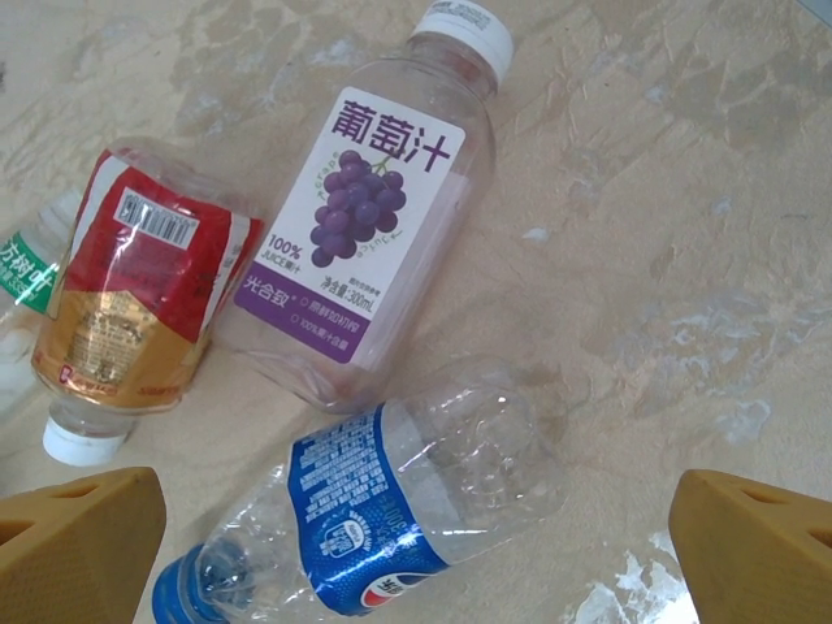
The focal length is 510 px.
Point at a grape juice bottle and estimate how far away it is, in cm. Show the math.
Location: (399, 161)
Endpoints: (307, 159), (453, 234)
Size in pixels = √((453 - 307)² + (234 - 159)²) = 164 px
True size ≈ 6.2 cm
Depth = focal length × true size / size in pixels = 510 × 6.2 / 164 = 19.3 cm
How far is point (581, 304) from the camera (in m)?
0.202
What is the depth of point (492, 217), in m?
0.215
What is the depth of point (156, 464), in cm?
22.9
